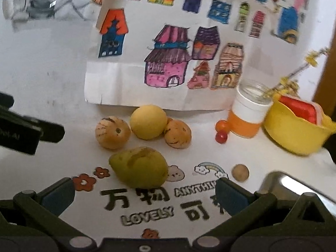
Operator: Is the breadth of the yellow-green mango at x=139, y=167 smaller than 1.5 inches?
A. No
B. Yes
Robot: A. No
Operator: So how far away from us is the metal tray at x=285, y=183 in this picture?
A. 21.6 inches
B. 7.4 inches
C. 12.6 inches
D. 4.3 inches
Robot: C. 12.6 inches
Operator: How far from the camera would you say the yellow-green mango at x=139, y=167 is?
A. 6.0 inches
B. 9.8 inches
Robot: B. 9.8 inches
